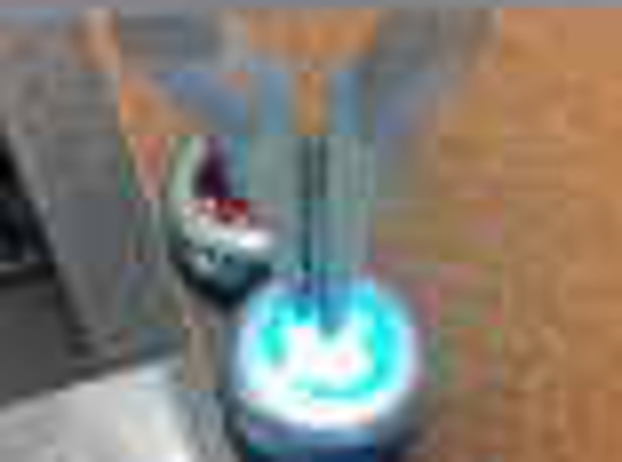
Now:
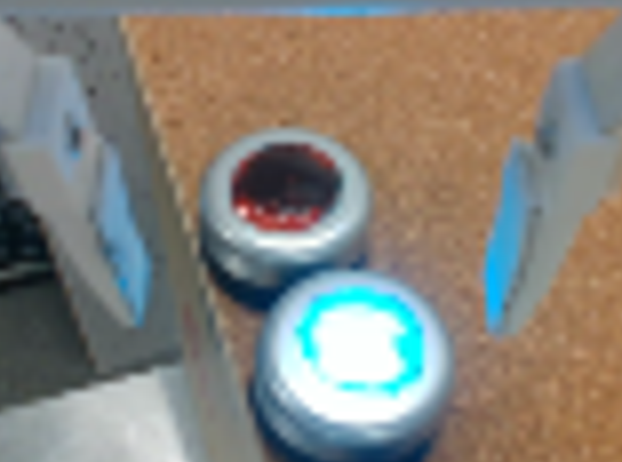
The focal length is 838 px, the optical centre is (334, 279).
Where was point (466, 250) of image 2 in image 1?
[444, 241]
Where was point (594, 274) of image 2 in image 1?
[577, 260]
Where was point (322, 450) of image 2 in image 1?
[291, 454]
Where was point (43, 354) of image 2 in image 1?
[46, 347]
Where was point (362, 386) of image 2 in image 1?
[330, 388]
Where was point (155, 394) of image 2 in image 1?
[154, 386]
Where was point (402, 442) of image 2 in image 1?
[377, 442]
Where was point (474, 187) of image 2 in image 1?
[453, 174]
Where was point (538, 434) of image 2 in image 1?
[518, 430]
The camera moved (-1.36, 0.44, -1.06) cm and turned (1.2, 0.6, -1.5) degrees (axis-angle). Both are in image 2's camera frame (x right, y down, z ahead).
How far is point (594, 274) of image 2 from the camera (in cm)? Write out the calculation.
In image 1: (577, 260)
Lens distortion: small
With the camera's turn undone = (577, 260) rotated by (-1.2, -0.6, 1.5) degrees = (568, 284)
Disparity in x = 568 - 594 = -26 px
Pixels from centre = 568 - 334 = 234 px
Depth = (focal length * move right - pixels from centre * move ahead) / disparity = (838 * (-1.36) - 234 * (-1.06)) / (-26) = (-1139.68 - (-248.04)) / (-26) = -891.64 / (-26) = 34.3 cm
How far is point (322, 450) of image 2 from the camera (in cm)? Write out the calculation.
In image 1: (291, 454)
Lens distortion: small
With the camera's turn undone = (291, 454) rotated by (-1.2, -0.6, 1.5) degrees = (277, 471)
Disparity in x = 277 - 322 = -45 px
Pixels from centre = 277 - 334 = -57 px
Depth = (focal length * move right - pixels from centre * move ahead) / disparity = (838 * (-1.36) - (-57) * (-1.06)) / (-45) = (-1139.68 - 60.42) / (-45) = -1200.1 / (-45) = 26.7 cm
